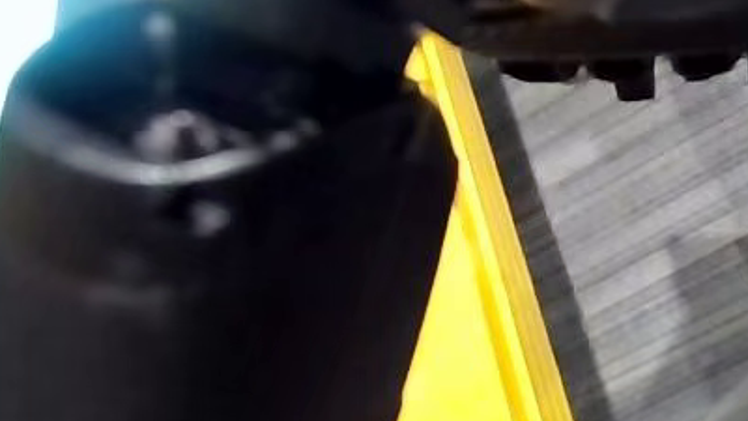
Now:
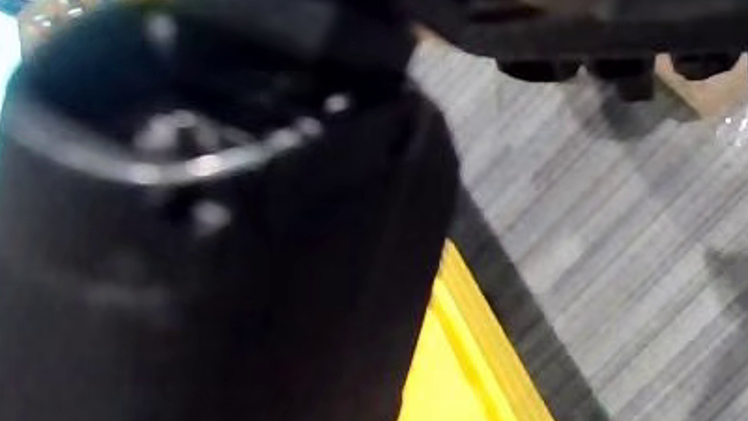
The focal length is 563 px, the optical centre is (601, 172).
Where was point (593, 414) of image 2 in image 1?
[571, 311]
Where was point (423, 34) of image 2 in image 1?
on the gripper
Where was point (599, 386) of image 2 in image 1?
[581, 286]
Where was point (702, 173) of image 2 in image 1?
[739, 112]
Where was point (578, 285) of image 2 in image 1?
[585, 187]
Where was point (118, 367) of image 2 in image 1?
on the gripper
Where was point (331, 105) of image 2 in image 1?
on the gripper
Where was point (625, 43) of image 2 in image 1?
on the gripper
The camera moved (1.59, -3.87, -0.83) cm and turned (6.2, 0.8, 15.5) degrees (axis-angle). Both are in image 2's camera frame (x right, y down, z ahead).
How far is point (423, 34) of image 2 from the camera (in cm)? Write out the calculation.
In image 1: it moves with the camera, so can't triangulate
Depth ≈ 6.2 cm
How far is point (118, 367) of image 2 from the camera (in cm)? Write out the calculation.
In image 1: it moves with the camera, so can't triangulate
Depth ≈ 4.0 cm
